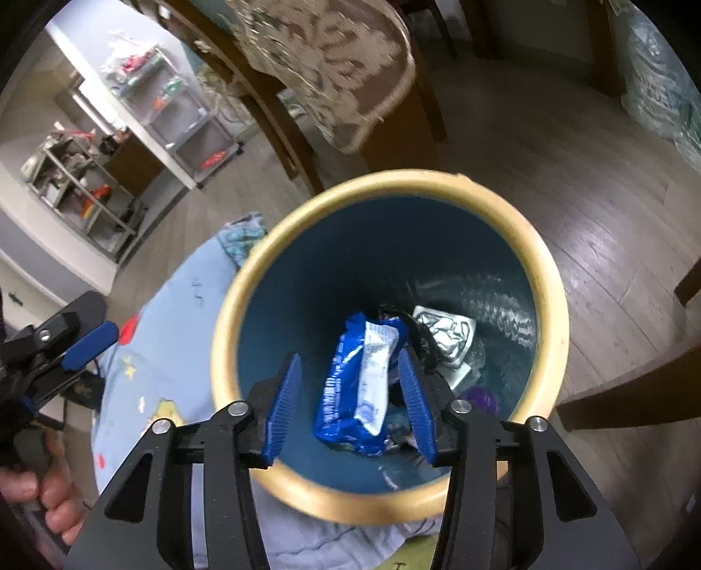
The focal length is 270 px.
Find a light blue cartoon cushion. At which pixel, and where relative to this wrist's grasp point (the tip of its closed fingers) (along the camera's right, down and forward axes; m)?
(175, 316), offset (-0.245, 0.000, 0.189)

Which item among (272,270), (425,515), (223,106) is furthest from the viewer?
(223,106)

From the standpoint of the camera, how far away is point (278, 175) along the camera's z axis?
3.000 feet

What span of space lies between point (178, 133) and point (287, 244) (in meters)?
1.55

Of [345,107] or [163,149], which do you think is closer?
[345,107]

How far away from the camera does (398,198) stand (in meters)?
0.22

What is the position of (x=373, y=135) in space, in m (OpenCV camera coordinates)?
(0.022, -0.157, 0.241)

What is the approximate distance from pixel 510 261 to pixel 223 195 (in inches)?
47.58

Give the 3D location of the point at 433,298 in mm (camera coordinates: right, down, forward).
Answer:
(106, 11, 336)

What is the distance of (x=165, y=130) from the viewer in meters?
1.08

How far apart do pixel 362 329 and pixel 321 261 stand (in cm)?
8.0

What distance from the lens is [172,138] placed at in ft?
3.71

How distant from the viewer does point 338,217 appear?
9.75 inches

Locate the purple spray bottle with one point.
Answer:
(482, 397)

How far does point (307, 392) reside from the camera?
0.27m

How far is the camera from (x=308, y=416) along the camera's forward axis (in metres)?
0.24

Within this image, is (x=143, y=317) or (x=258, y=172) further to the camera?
(x=258, y=172)

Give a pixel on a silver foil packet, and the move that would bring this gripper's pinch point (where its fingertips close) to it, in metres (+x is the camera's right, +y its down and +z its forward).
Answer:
[445,331], offset (0.120, 0.017, 0.200)

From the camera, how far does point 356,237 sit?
0.27 m

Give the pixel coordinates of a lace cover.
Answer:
(333, 75)

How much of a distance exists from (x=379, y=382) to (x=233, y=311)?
14.9 centimetres
